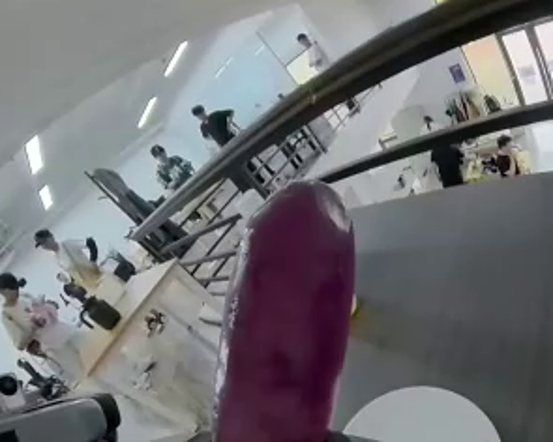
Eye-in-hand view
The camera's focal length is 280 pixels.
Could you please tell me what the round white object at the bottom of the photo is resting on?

A grey surface

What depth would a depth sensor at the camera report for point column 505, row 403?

Approximately 17 cm.

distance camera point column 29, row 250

Approximately 501 cm.

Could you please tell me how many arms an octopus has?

An octopus has eight arms.

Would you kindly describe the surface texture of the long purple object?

It looks smooth and glossy, with light reflecting off its skin.

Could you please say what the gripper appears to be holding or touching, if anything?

A long purple object, likely an eggplant

